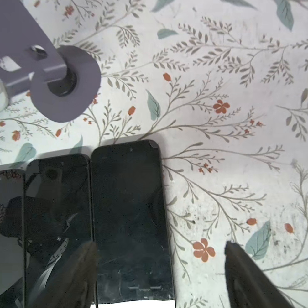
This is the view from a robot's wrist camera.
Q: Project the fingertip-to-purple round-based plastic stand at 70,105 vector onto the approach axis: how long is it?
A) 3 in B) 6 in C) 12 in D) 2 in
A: B)
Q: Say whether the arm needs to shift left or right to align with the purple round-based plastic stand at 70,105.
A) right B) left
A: B)
